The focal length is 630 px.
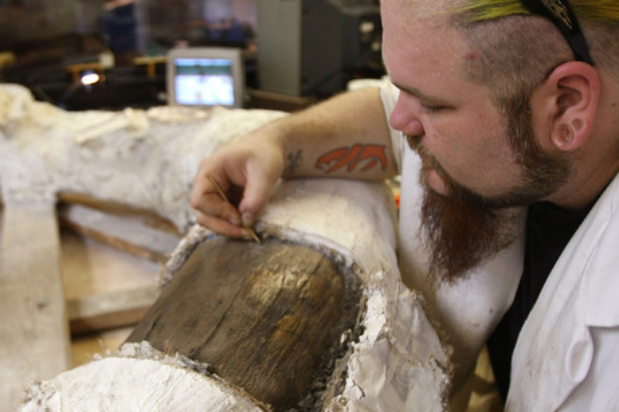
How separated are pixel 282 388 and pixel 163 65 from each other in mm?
2785

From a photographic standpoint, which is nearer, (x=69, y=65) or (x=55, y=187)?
(x=55, y=187)

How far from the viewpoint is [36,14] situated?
12.4 ft

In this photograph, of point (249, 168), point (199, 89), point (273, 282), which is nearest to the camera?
point (273, 282)

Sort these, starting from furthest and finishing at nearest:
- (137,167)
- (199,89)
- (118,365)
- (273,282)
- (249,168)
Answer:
(199,89) → (137,167) → (249,168) → (273,282) → (118,365)

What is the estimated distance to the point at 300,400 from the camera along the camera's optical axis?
997mm

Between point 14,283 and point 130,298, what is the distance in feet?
1.24

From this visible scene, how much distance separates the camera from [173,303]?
1138mm

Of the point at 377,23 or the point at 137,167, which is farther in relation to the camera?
the point at 377,23

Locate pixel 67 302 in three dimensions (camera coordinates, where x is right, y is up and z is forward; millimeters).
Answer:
(-787, -315, 1968)

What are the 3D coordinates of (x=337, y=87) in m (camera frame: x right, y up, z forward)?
(0.15, 0.65, 3.46)

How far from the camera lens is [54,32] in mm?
3803

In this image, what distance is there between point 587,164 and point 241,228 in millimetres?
645

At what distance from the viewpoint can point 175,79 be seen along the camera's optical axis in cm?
314

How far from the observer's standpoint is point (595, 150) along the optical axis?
1069 millimetres

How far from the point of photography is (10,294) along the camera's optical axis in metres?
1.86

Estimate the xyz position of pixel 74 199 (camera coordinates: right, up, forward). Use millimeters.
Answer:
(-963, 27, 2475)

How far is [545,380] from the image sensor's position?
43.0 inches

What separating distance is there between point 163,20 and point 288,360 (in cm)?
354

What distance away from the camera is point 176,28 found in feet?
13.5

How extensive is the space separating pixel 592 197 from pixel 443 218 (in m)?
0.29

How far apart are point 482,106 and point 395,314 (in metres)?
0.39

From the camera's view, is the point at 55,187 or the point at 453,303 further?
the point at 55,187
